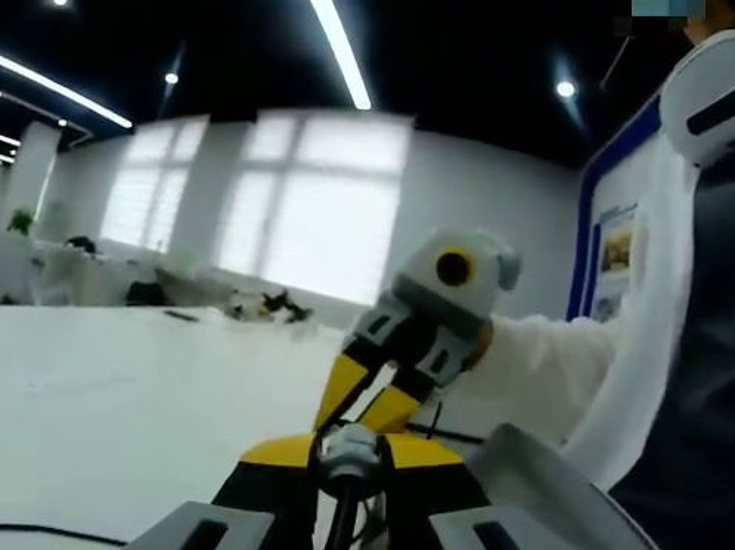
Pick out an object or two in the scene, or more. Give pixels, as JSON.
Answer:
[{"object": "gland", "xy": [352, 448]}]

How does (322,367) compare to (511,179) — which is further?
(511,179)

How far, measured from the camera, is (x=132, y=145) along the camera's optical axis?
3158mm

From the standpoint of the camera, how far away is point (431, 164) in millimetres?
2623

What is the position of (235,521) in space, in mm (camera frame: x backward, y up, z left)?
(-50, -55, 29)

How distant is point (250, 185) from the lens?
2850 millimetres

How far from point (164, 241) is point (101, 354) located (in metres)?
2.908

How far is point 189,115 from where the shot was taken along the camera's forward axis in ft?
10.011

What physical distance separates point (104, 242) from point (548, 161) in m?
5.258

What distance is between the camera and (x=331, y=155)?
2.764 meters

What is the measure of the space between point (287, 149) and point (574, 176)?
2794mm

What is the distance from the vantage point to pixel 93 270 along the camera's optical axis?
2.021 meters

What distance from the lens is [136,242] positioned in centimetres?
299.1

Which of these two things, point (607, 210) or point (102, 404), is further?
point (607, 210)

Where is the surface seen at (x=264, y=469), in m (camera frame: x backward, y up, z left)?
(-0.076, -0.057, 0.030)

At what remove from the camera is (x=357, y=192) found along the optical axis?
2.702 metres

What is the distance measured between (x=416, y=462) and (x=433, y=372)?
0.116m

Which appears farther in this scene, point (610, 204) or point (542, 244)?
point (542, 244)
